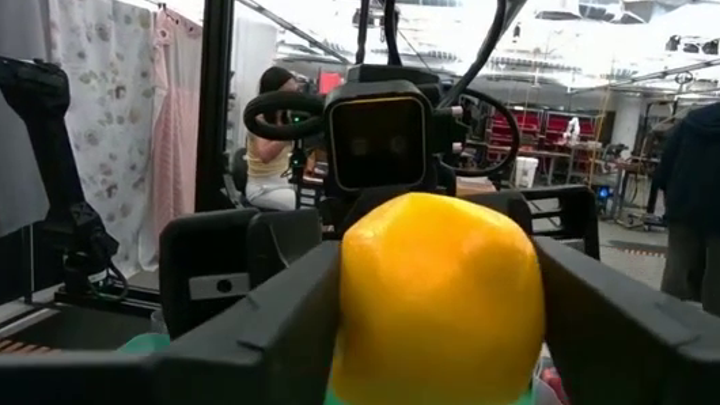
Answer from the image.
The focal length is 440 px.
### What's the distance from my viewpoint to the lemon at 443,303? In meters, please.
0.086

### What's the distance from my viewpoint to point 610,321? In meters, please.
0.070

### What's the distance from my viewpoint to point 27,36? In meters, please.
2.100

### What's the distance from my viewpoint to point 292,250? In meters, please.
0.172

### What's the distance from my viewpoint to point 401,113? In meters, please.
0.196

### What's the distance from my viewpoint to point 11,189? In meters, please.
2.310

